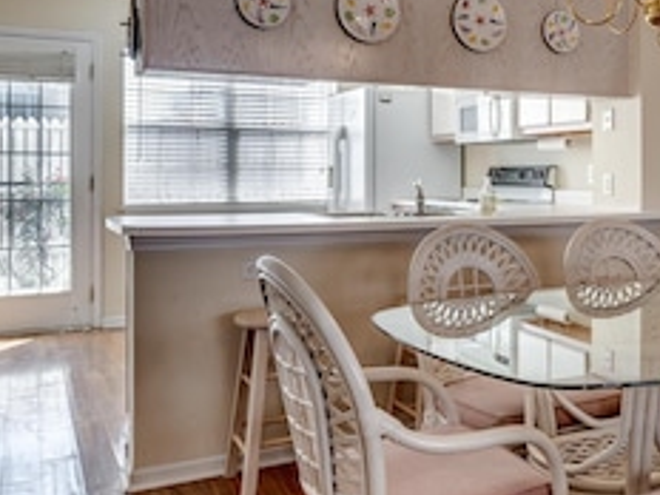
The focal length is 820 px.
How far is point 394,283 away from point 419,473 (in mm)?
1774

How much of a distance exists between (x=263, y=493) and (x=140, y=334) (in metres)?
0.75

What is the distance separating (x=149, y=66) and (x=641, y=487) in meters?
2.43

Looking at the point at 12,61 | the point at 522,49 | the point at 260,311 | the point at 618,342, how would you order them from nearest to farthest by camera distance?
the point at 618,342, the point at 260,311, the point at 522,49, the point at 12,61

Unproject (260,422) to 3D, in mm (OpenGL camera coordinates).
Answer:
(-218, -610, -3133)

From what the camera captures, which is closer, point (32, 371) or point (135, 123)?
point (32, 371)

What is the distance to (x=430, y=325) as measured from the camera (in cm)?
227

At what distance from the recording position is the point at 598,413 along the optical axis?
2548 millimetres

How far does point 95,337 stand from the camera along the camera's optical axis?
6.24 metres

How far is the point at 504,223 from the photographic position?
3.69 metres

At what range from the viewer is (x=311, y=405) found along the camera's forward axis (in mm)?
1742

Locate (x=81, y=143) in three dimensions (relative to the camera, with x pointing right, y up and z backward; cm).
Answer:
(-175, 79, -641)

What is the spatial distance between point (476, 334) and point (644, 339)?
1.42 ft

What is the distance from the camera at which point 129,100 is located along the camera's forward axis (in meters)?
6.38

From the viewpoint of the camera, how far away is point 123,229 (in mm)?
3356

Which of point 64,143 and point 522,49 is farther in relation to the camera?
point 64,143

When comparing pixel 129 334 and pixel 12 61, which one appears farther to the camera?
pixel 12 61

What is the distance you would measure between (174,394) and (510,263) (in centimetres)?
139

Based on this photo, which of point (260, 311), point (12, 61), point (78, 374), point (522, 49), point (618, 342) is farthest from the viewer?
point (12, 61)

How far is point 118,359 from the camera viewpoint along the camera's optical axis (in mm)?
5484

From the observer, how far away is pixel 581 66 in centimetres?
406

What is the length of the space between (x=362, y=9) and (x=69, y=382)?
2.72 meters

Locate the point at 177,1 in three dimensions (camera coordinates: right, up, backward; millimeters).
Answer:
(-586, 994, -3358)
